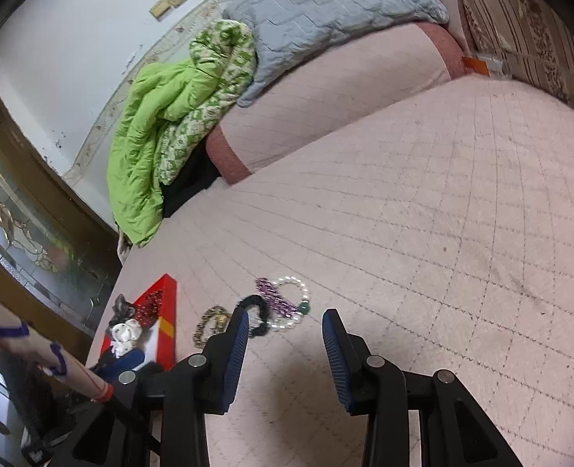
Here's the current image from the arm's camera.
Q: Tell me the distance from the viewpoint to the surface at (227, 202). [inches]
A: 22.7 in
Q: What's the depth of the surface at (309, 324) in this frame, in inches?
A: 8.8 in
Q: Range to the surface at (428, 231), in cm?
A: 21.8 cm
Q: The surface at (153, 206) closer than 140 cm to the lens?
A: Yep
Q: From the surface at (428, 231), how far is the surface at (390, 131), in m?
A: 0.261 m
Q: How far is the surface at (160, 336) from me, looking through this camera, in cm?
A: 28.7 cm
